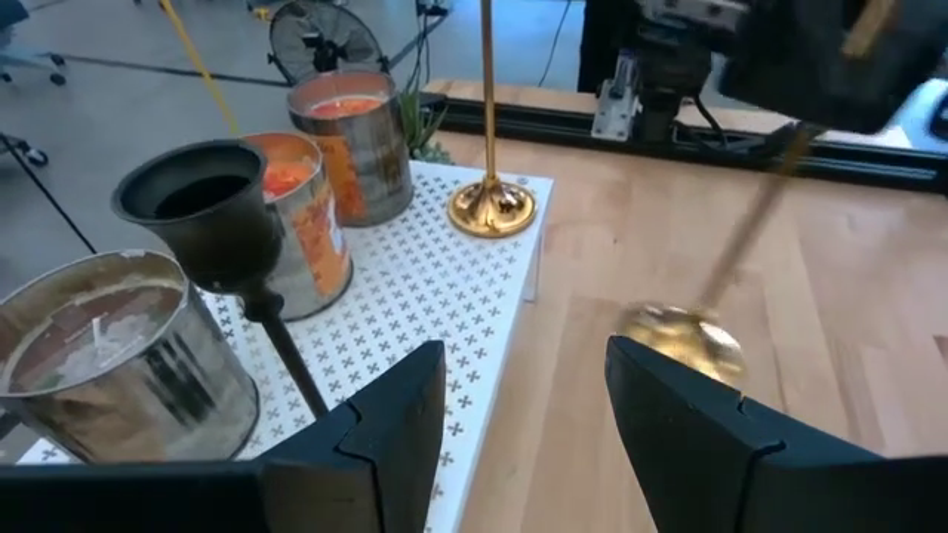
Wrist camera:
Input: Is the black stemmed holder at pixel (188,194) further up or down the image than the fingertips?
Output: up
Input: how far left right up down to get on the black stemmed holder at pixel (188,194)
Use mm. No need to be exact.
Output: 80 left, 33 up
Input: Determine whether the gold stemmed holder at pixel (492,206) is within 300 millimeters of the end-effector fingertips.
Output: yes
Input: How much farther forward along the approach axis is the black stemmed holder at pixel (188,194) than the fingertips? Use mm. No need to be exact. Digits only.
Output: 18
